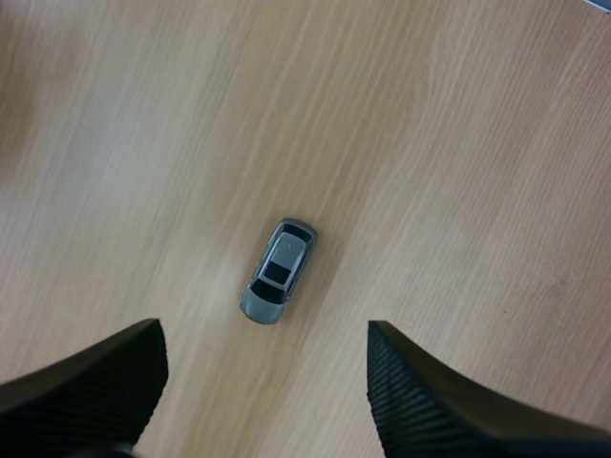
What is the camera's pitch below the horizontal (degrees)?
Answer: 83
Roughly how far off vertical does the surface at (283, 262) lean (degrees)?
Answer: 85
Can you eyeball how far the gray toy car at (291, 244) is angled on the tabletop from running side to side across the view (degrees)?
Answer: 64
